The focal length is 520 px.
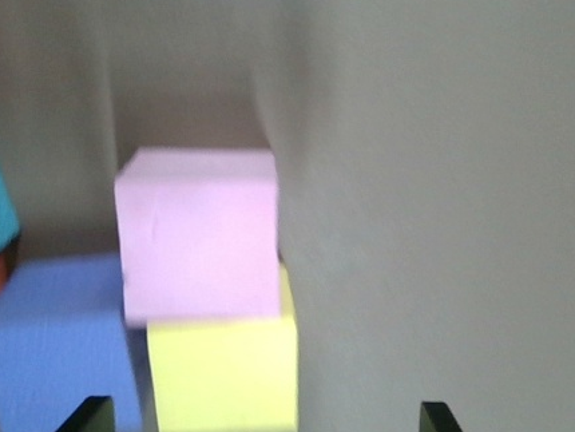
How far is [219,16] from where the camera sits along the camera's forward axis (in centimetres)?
23.0

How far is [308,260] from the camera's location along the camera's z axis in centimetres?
27.0

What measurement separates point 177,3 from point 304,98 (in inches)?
2.71

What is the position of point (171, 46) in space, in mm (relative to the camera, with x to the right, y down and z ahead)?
(-51, -75, 232)

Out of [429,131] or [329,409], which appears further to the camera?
[329,409]

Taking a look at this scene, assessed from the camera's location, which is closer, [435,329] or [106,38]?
[106,38]

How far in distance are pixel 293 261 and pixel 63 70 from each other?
14.0cm

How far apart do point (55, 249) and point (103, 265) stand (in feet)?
0.083

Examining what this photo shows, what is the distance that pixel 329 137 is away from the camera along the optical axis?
0.251m

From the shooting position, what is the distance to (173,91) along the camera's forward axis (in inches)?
9.37

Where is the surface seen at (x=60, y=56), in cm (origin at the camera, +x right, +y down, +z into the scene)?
(-9.9, -6.9, 22.9)

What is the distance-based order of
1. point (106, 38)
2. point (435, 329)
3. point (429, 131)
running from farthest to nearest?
point (435, 329) → point (429, 131) → point (106, 38)

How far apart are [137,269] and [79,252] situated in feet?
0.240

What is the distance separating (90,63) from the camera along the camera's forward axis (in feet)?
0.759

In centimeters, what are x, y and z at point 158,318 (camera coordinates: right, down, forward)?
(-5.2, 4.1, 20.9)

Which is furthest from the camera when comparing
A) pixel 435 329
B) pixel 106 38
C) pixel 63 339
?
pixel 435 329

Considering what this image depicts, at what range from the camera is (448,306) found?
287 mm

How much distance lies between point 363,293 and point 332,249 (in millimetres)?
32

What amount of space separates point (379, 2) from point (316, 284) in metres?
0.141

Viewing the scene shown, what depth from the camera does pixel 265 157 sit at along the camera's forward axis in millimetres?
243

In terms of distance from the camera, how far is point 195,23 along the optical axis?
0.755 feet

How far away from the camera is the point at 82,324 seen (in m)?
0.204
